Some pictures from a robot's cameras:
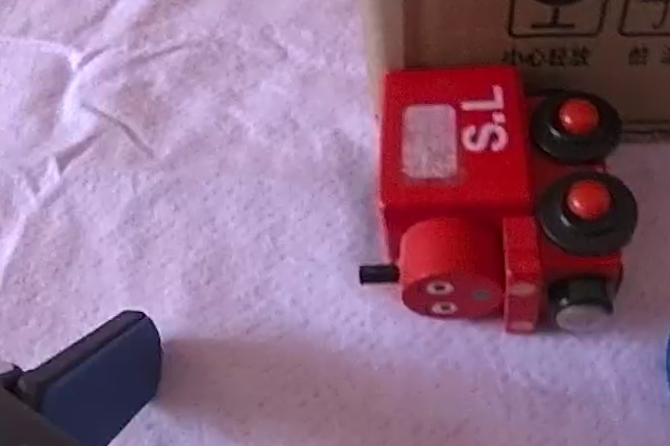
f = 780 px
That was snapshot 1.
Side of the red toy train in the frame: right.
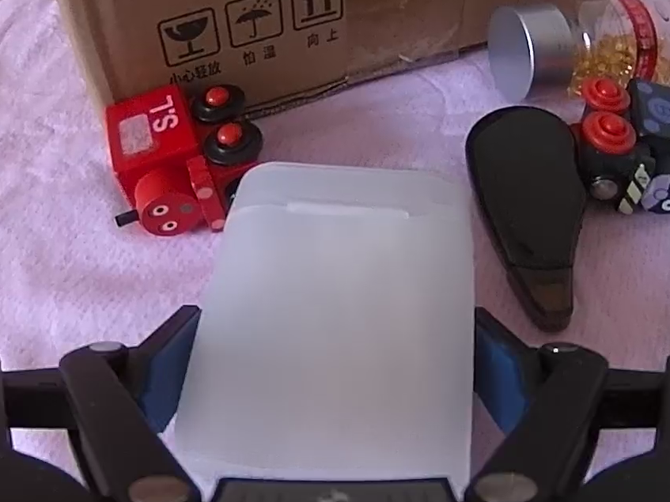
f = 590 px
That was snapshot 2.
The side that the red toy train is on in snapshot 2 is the left.
